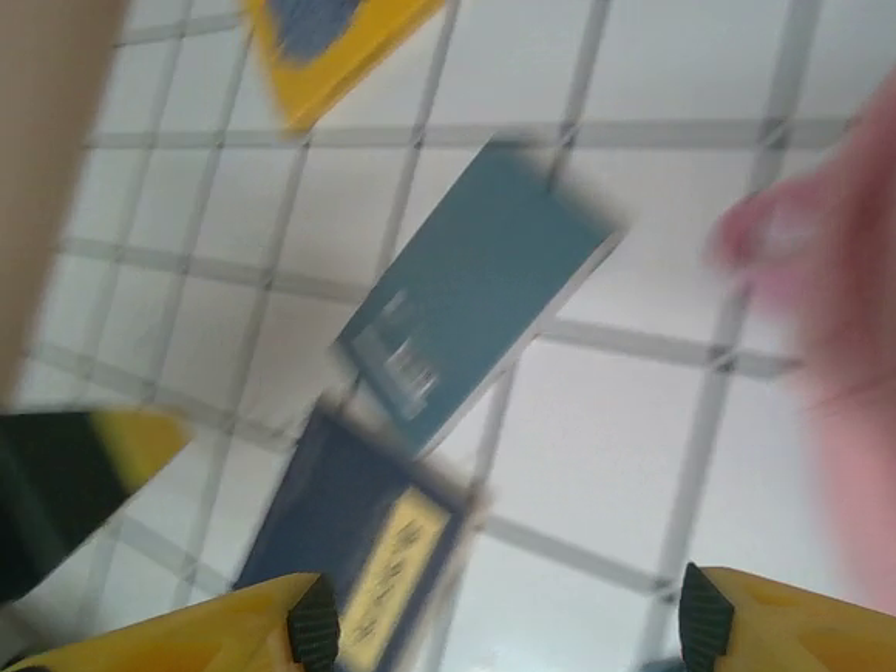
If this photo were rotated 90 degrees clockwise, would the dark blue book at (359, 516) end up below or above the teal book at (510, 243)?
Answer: above
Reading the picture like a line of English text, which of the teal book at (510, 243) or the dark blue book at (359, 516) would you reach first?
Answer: the dark blue book
